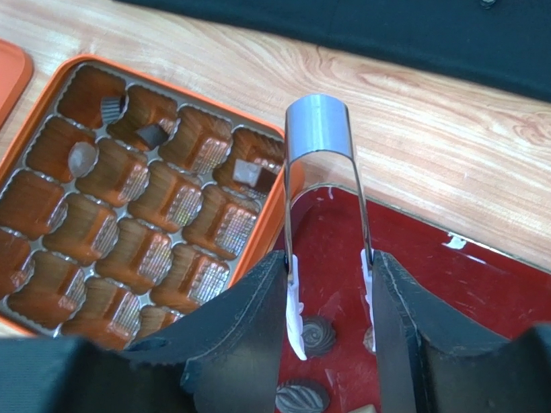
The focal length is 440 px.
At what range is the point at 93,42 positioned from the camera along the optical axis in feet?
1.302

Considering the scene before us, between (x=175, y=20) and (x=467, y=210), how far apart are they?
0.291 metres

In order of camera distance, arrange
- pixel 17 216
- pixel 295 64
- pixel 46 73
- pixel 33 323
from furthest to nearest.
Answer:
pixel 46 73 → pixel 295 64 → pixel 17 216 → pixel 33 323

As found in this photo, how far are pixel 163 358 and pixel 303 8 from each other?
1.137ft

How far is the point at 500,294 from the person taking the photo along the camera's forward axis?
28.2cm

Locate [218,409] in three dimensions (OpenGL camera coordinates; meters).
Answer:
(-0.008, -0.031, -0.067)

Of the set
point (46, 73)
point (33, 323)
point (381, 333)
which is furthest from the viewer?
point (46, 73)

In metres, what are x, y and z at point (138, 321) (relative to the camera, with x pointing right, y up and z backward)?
(-0.086, -0.074, -0.286)

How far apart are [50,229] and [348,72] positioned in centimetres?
25.3

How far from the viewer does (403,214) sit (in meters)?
0.295

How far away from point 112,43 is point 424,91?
0.268m

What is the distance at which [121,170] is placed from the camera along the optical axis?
0.331 m

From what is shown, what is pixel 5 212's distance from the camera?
0.320 meters

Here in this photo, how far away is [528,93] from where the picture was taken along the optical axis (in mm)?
307

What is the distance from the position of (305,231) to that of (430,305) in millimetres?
229

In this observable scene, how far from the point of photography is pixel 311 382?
0.956 ft

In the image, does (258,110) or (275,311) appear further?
(258,110)

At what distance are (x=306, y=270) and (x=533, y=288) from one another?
158 millimetres

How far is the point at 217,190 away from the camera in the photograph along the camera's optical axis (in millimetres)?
297

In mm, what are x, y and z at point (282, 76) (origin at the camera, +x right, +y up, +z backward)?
(7, 106, -355)

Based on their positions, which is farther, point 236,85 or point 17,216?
point 236,85

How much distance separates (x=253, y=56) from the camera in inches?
14.37

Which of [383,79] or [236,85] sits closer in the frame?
[383,79]
